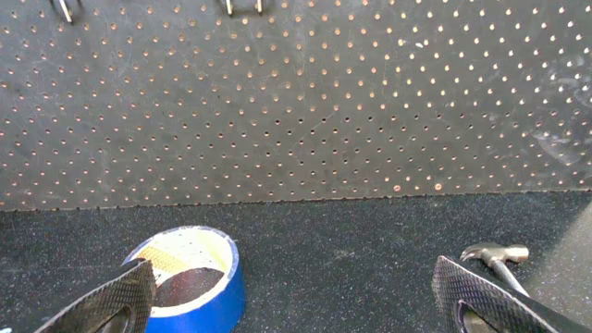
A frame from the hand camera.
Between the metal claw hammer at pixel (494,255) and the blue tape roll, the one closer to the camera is the blue tape roll.
